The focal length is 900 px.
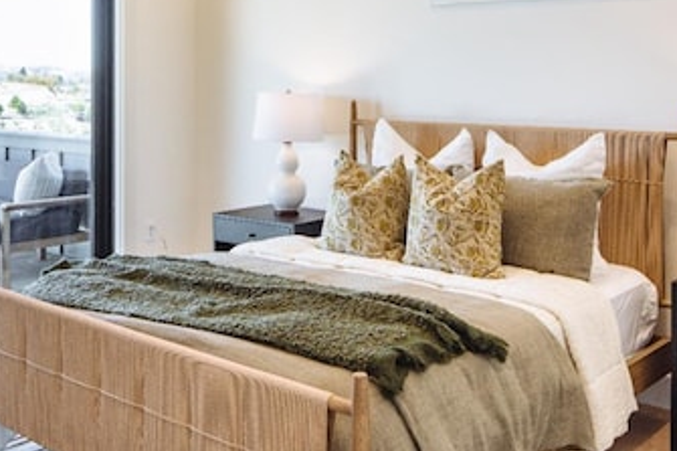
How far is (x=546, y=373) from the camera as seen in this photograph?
2.73m

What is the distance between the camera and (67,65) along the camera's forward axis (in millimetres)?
5019

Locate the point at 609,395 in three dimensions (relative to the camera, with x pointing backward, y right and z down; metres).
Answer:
(-2.97, 0.88, 0.55)

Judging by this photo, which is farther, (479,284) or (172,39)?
(172,39)

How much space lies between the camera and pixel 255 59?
5.20 meters

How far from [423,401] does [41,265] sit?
130 inches

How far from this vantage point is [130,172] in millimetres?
5202

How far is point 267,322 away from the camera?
2517 mm

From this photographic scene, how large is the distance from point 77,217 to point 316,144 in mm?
1440

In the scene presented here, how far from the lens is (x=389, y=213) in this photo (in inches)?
142

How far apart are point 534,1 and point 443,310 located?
75.6 inches

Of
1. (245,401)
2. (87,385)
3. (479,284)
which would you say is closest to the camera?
(245,401)

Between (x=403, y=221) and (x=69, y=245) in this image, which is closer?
(x=403, y=221)

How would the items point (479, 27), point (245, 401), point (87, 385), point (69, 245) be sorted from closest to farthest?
point (245, 401) → point (87, 385) → point (479, 27) → point (69, 245)

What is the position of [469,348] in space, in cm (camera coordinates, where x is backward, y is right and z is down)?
(-250, 36, 34)

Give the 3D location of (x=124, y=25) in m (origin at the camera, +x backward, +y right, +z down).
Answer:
(-5.09, -1.22, -1.14)

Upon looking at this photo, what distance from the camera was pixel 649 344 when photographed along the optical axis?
3567mm

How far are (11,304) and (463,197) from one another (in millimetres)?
1636

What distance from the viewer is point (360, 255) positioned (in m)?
3.59

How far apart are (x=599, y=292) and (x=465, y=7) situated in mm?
1634

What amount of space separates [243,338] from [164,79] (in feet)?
10.6

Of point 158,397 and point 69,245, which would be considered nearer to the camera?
point 158,397

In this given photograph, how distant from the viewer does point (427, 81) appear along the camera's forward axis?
4419 mm
